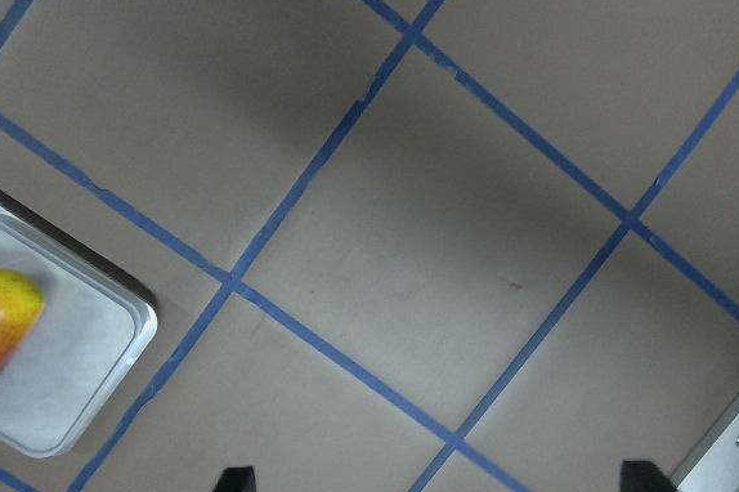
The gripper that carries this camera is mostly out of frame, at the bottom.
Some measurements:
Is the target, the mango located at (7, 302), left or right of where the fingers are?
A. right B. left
B
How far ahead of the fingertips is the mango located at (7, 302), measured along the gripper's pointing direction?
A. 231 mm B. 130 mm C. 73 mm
A
